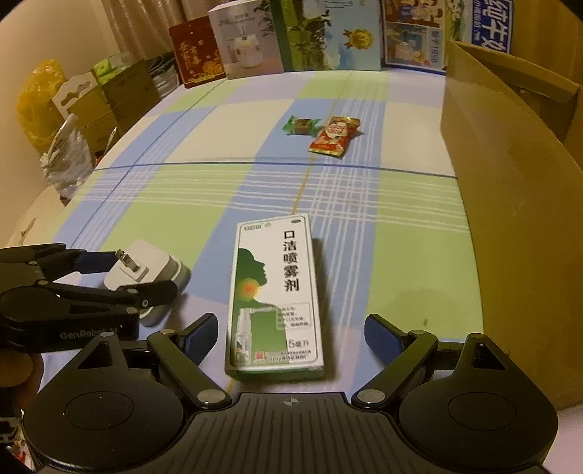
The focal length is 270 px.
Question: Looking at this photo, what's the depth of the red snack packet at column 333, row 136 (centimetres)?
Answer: 28.5cm

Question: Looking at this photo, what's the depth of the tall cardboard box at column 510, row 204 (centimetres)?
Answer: 12.2cm

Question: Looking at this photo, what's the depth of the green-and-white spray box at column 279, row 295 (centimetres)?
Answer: 14.6cm

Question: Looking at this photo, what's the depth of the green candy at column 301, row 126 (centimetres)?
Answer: 31.2cm

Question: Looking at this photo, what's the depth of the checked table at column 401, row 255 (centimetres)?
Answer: 20.0cm

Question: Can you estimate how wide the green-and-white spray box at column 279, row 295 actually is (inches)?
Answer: 1.9in

